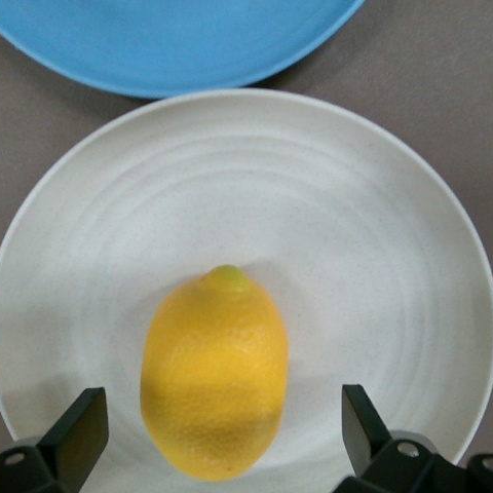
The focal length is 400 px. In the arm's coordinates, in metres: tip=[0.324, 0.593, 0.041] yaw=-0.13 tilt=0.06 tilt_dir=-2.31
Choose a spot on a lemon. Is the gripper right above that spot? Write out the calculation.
Lemon: pixel (215, 375)
Spot straight below the gripper: (224, 392)
Gap right in the picture ≈ -0.003 m
Gap up in the picture ≈ 0.015 m
Picture right, in the arm's axes = (cos(yaw), sin(yaw)) = (cos(-0.13), sin(-0.13)) = (0.992, -0.130)
Picture up, in the arm's axes = (-sin(yaw), cos(yaw)) = (0.130, 0.992)
Move = gap right × picture right + gap up × picture up = -0.003 × (0.992, -0.130) + 0.015 × (0.130, 0.992) = (-0.001, 0.015) m
New position = tip + move = (0.324, 0.593) + (-0.001, 0.015) = (0.323, 0.608) m
Length of the move = √((-0.001)² + 0.015²) = 0.015 m
Lined up (within 0.02 m)? 0.015 < 0.02, so yes
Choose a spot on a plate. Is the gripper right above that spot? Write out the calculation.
Plate: pixel (363, 248)
Spot straight below the gripper: (224, 392)
Gap right in the picture ≈ 0.060 m
Gap up in the picture ≈ 0.056 m
Picture right, in the arm's axes = (cos(yaw), sin(yaw)) = (cos(-0.13), sin(-0.13)) = (0.992, -0.130)
Picture up, in the arm's axes = (-sin(yaw), cos(yaw)) = (0.130, 0.992)
Move = gap right × picture right + gap up × picture up = 0.060 × (0.992, -0.130) + 0.056 × (0.130, 0.992) = (0.067, 0.048) m
New position = tip + move = (0.324, 0.593) + (0.067, 0.048) = (0.391, 0.641) m
Length of the move = √(0.067² + 0.048²) = 0.082 m
Lined up (within 0.02 m)? 0.082 ≥ 0.02, so no
